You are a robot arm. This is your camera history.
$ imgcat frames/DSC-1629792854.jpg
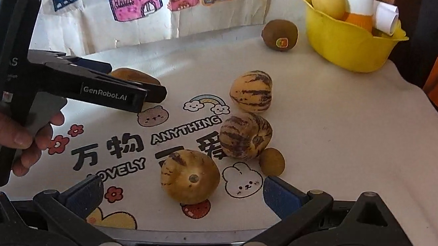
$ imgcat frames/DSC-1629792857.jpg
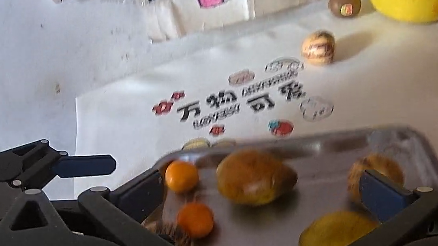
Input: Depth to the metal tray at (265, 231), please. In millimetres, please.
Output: Looks like 259 mm.
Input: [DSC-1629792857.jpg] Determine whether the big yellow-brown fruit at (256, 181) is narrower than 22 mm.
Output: no
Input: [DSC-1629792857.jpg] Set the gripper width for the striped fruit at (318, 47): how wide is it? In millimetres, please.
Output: 50 mm, roughly.
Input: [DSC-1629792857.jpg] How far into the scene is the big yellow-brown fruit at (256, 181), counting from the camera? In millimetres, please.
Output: Maybe 256 mm.
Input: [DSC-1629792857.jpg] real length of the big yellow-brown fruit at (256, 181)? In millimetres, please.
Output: 75 mm, roughly.
